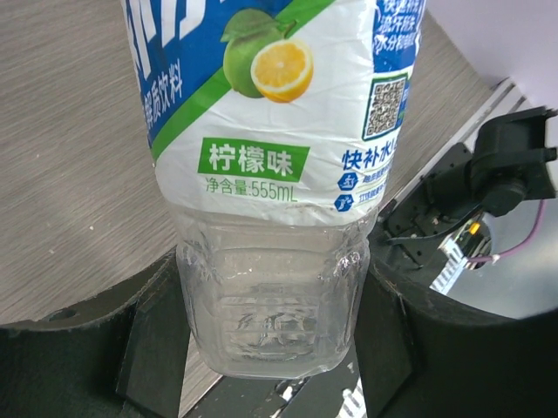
**What distance is the point at (x=350, y=125) from the camera at?**
Approximately 75 mm.

**What distance is the point at (x=194, y=400) from the camera at?**
Approximately 287 mm.

**What distance is the point at (x=499, y=148) from the camera at?**
Approximately 325 mm.

